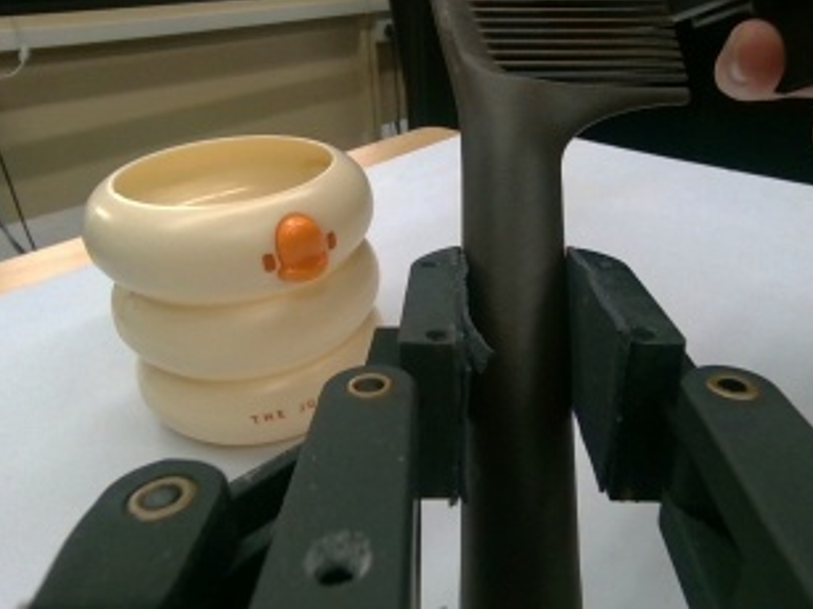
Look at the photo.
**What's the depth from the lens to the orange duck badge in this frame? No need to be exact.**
About 18 centimeters.

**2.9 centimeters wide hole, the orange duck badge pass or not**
Yes.

